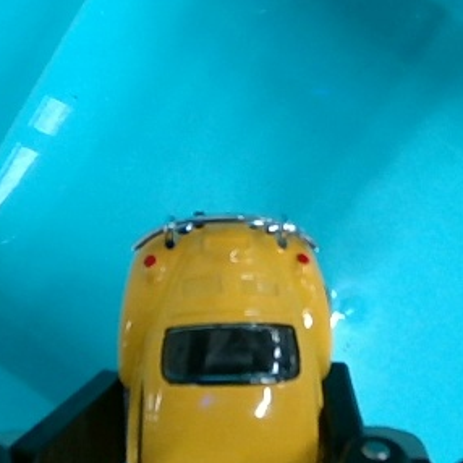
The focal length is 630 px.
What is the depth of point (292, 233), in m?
0.148
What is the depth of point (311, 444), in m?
0.124
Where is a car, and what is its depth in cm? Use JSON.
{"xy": [225, 332], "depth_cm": 12.5}
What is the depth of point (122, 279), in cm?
24.3
